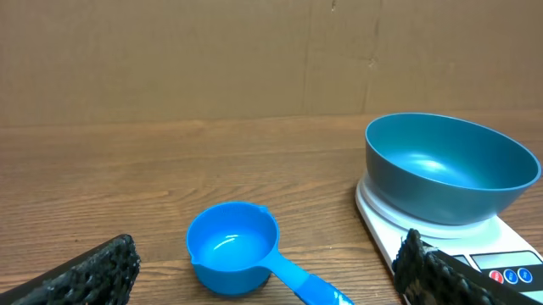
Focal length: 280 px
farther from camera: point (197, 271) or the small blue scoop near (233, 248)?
the small blue scoop near (233, 248)
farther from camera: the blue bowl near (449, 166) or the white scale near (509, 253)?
the blue bowl
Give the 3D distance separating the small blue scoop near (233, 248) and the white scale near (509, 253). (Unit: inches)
11.0 inches
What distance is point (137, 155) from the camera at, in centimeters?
47.7 centimeters
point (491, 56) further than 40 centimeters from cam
yes
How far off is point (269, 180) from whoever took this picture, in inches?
16.4 inches
